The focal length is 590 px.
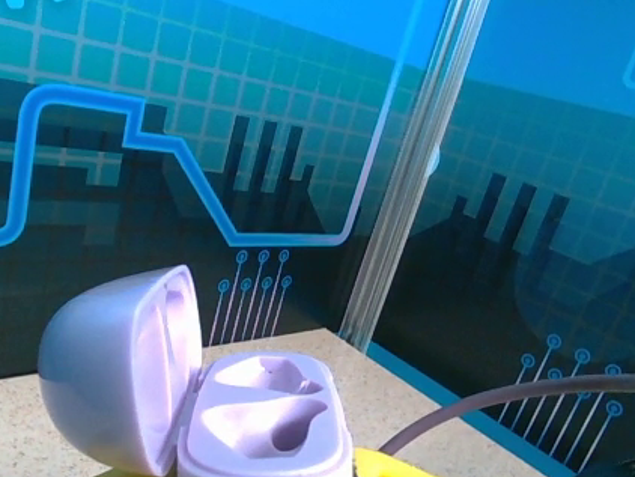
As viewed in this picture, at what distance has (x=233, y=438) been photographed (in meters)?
0.069

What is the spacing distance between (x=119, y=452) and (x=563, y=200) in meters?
0.767

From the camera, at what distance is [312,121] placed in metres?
0.735

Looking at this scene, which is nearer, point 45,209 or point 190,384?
point 190,384

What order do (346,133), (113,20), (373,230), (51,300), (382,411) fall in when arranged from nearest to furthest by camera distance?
(113,20)
(51,300)
(382,411)
(346,133)
(373,230)

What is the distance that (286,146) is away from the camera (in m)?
0.722

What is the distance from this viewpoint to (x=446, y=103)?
0.847 metres

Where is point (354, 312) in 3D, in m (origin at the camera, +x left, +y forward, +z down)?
(-0.056, 0.932, 0.117)

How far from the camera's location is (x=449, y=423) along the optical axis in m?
0.742

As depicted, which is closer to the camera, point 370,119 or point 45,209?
point 45,209

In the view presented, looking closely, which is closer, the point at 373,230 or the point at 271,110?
the point at 271,110

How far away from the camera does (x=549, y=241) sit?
0.763 meters

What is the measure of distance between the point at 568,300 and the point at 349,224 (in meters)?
0.301

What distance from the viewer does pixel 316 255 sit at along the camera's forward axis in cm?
83.7

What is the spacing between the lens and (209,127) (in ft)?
2.067

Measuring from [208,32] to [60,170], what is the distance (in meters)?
0.202

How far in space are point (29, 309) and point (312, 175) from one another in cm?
38.3

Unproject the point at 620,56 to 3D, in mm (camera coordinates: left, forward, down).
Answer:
(-344, 714, -207)

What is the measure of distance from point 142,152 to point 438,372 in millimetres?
534

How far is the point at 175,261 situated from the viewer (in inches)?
26.05

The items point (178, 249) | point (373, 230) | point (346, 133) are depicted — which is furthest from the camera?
point (373, 230)

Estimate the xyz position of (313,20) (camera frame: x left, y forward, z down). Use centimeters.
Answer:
(0.6, 67.8, -24.6)

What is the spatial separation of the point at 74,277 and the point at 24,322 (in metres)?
0.066
